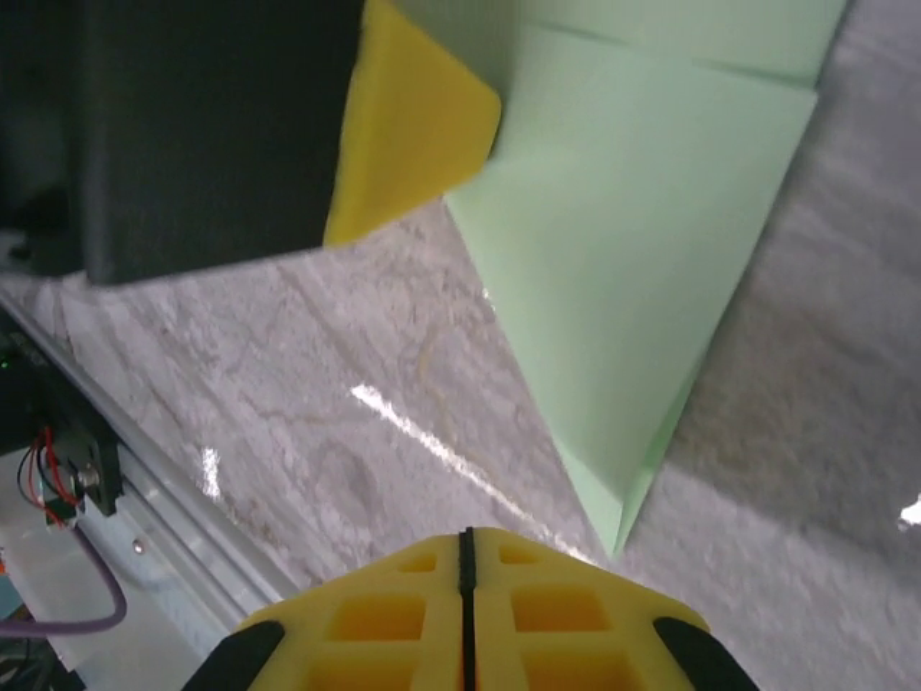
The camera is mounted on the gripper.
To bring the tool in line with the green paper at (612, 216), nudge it right.
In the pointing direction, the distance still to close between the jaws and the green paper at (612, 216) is 30 mm.
